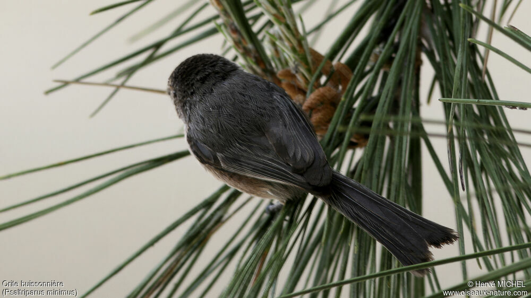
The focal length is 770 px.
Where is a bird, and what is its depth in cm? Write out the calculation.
Location: (284, 153)
Opposite edges: (169, 77), (430, 255)
Size in pixels = √((430 − 169)² + (255 − 77)²) = 316 px
Real size ≈ 9.8 cm
Depth = focal length × real size / size in pixels = 770 × 9.8 / 316 = 23.9 cm
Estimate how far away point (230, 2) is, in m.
0.217
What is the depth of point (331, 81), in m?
0.220
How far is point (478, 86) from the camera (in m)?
0.202
